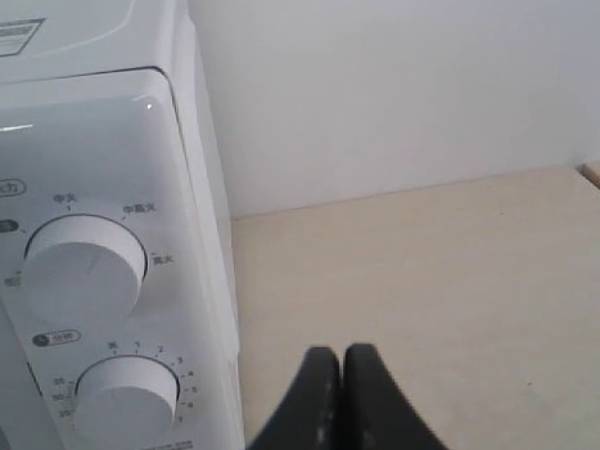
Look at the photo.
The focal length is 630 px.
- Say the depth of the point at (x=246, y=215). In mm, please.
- About 675 mm.
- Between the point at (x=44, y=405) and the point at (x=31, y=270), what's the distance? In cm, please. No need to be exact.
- About 12 cm.
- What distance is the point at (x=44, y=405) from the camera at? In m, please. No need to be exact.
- About 0.34 m.
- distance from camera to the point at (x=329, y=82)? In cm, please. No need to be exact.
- About 61 cm.
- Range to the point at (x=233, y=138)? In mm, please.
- About 624 mm.
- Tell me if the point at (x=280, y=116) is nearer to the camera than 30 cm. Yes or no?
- No.
